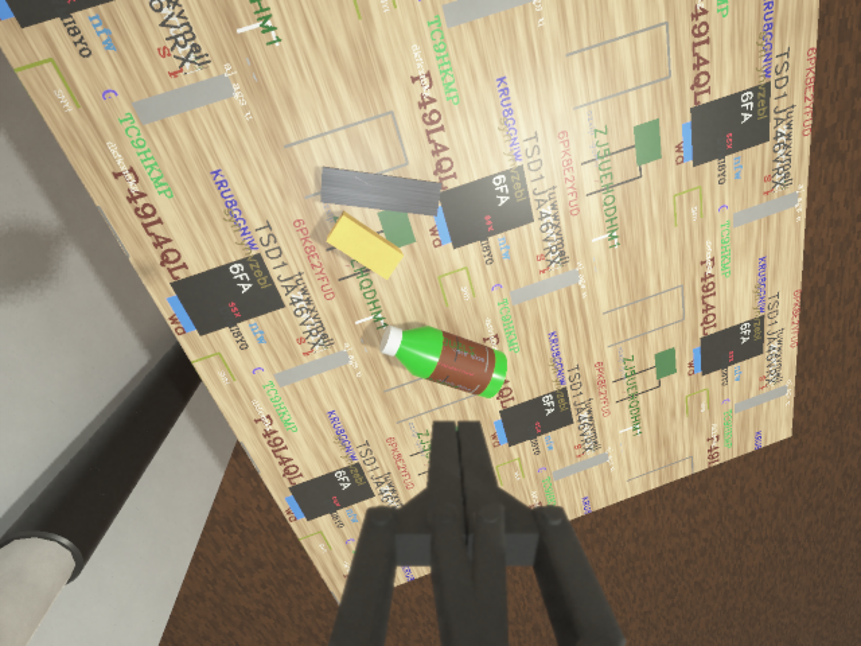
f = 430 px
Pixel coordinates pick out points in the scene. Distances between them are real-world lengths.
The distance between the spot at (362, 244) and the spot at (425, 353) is 12.3 cm.
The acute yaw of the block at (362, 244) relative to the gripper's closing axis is 36°.
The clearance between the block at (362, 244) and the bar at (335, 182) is 0.6 cm.
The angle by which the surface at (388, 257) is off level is 1°.
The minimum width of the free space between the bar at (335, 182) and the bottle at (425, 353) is 11.3 cm.
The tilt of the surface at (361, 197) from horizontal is 0°.
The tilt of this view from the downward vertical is 24°.
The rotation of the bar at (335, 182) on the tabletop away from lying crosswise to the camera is 8°.
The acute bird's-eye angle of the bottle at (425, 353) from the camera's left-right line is 24°.
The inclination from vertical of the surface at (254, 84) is 90°.
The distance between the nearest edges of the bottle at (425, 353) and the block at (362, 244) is 5.0 cm.
